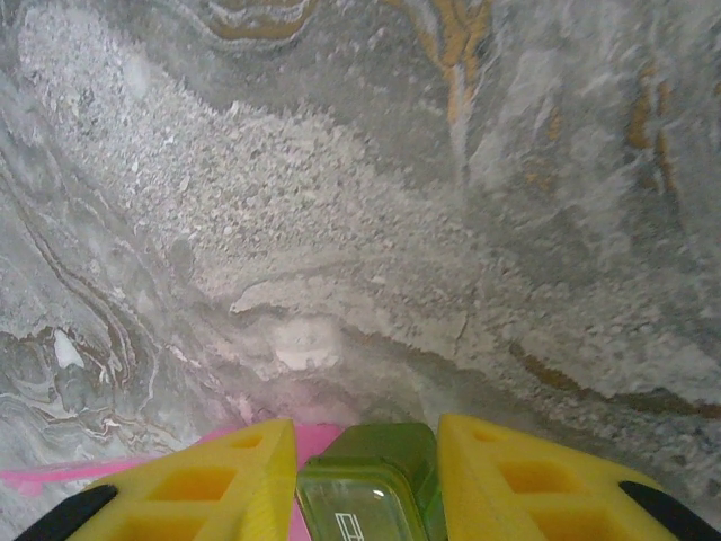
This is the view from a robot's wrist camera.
[INFO] the surface at (143, 293) vs the surface at (530, 327) depth delta (inches): 2.5
[INFO] the surface at (586, 438) vs the surface at (496, 512) depth delta (inches): 1.3
[INFO] the surface at (1, 129) vs the surface at (524, 369) depth delta (inches): 3.2
[INFO] distance from camera to the surface at (353, 210) (inches): 4.1
[INFO] direct distance the surface at (530, 327)–the surface at (143, 293) (inches): 5.0
